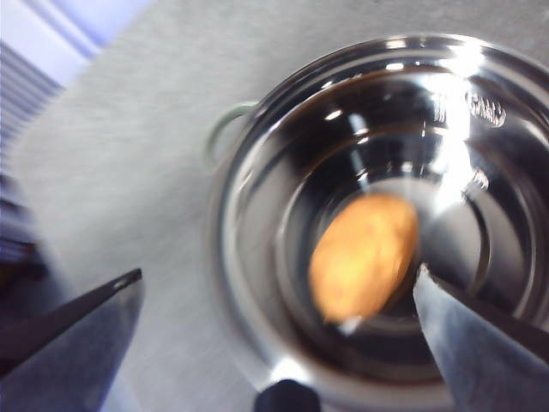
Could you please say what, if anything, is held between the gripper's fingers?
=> The gripper's fingers are open and do not appear to be holding anything.
Checking: how far is the orange-brown potato @ (364, 255) from my camera right now?
=> about 249 millimeters
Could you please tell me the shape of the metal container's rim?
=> Round
From where this photo was taken, how far away is pixel (99, 146)?
=> about 518 millimeters
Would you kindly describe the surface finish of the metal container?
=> It is smooth and shiny, with bright reflections.
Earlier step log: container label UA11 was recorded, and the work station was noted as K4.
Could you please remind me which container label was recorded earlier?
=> UA11
